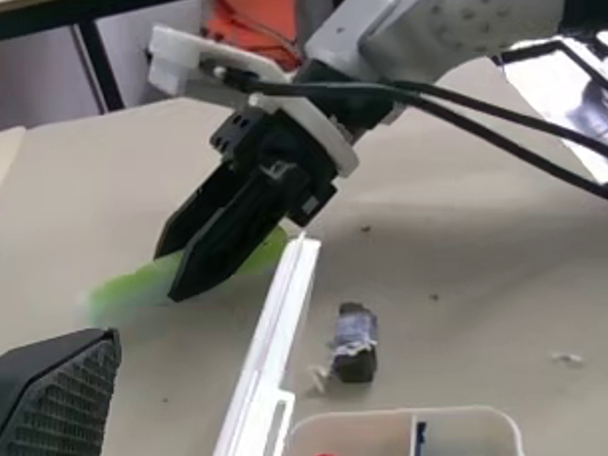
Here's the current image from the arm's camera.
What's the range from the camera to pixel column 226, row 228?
About 402 millimeters

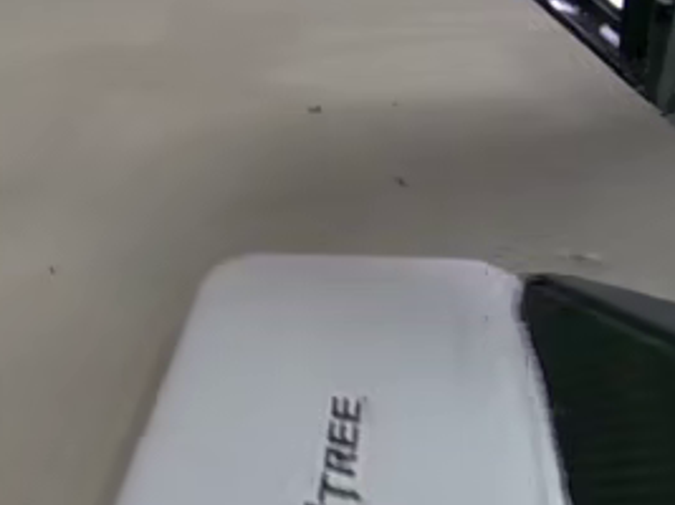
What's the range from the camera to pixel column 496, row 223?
About 346 millimeters

